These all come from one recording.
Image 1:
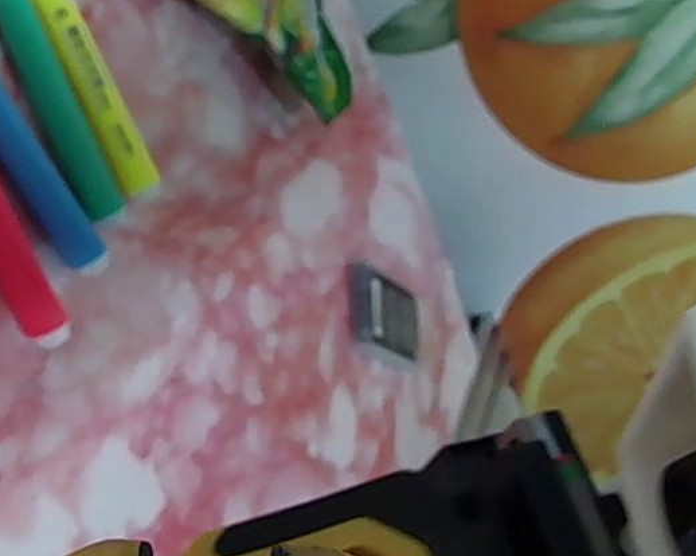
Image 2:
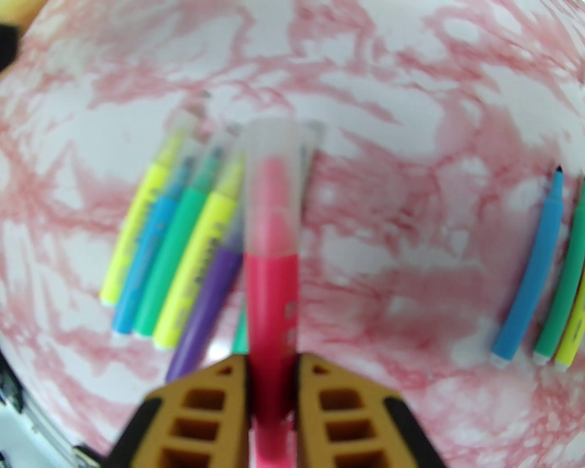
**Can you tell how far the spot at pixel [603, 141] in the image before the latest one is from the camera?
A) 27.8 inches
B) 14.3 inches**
A)

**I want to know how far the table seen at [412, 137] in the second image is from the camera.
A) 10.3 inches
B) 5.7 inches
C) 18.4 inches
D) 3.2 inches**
B)

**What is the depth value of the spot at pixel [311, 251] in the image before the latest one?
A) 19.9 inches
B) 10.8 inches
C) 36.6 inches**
A)

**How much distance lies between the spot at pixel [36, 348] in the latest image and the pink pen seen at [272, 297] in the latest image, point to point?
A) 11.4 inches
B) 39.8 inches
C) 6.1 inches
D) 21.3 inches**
A)

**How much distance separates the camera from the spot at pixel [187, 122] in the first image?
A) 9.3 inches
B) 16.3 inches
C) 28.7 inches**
B)

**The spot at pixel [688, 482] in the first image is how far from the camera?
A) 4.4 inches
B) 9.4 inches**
A)

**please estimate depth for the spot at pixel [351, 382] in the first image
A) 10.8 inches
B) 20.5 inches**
B)

